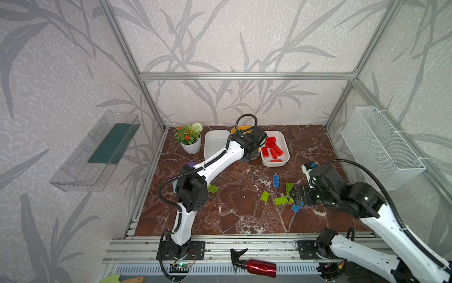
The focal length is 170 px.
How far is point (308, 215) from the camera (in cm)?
85.1
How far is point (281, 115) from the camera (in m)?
1.212
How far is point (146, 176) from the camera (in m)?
1.034
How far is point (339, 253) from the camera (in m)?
0.610
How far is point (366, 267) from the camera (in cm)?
53.6
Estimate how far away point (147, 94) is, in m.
1.033
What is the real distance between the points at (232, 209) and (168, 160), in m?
0.494
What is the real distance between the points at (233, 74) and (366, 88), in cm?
70.2
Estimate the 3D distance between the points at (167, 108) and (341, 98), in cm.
111.1
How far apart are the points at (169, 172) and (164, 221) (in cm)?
26.9
